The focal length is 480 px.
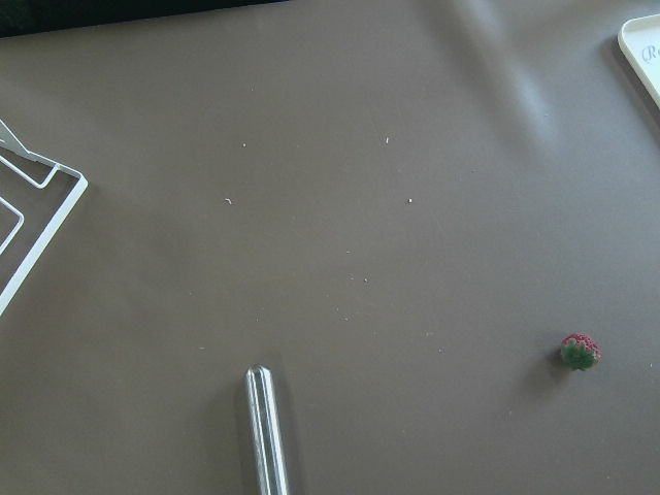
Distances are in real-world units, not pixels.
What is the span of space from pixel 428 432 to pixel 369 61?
15.32 inches

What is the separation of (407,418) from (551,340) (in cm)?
15.7

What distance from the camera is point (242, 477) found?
374 millimetres

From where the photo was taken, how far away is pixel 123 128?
0.467m

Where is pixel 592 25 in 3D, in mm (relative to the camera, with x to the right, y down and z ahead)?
(330, -284, 601)

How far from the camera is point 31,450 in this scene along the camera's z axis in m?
0.361

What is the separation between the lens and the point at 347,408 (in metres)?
0.402

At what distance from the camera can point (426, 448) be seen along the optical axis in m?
0.399

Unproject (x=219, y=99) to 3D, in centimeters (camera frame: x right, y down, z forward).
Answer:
(-11.4, -15.5, 49.2)

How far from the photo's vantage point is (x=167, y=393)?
388mm

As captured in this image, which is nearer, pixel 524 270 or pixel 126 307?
pixel 126 307

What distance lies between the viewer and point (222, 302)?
0.420 m

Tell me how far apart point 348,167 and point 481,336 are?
20.7 cm

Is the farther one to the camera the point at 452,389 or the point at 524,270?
the point at 524,270

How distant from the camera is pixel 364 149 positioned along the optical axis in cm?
49.4

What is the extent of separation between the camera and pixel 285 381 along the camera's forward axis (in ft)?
1.324

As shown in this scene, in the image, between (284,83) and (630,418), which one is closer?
(630,418)

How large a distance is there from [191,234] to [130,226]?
5.4cm

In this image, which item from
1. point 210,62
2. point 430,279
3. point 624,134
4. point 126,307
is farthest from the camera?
point 624,134

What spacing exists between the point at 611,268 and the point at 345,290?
0.272 metres

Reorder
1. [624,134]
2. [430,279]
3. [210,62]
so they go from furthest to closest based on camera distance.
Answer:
[624,134] → [210,62] → [430,279]

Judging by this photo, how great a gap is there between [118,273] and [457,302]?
306 mm

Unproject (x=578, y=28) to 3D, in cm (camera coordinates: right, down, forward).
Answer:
(30.9, -27.7, 59.6)
